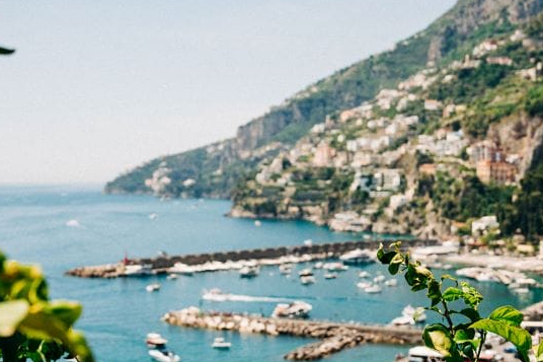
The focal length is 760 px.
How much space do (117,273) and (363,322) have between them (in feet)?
66.9

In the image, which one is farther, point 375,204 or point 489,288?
point 375,204

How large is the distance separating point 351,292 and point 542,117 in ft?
107

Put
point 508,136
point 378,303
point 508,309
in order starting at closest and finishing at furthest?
1. point 508,309
2. point 378,303
3. point 508,136

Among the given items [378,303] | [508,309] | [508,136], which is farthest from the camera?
[508,136]

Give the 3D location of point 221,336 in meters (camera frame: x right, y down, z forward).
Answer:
(-2.30, 7.12, 34.72)

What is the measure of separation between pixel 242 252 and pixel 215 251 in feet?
9.16

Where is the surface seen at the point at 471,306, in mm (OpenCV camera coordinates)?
(366, 230, 1383)

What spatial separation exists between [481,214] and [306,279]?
21520 mm

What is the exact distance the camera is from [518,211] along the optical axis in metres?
56.2

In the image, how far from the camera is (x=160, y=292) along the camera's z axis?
4469cm

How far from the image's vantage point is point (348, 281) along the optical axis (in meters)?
46.8

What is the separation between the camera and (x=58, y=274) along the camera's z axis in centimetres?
5075

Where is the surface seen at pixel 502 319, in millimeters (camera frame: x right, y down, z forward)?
(375, 225, 1224)

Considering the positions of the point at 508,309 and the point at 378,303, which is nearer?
the point at 508,309

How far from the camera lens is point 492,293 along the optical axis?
4050cm

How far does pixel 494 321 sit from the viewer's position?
3.93ft

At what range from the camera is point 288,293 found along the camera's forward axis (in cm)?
4363

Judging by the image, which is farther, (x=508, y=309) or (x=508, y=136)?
(x=508, y=136)

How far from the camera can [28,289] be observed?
1.55ft

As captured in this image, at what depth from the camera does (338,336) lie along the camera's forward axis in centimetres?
3300

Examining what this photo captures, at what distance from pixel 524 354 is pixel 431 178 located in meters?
69.3

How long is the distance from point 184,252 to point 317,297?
73.5 feet
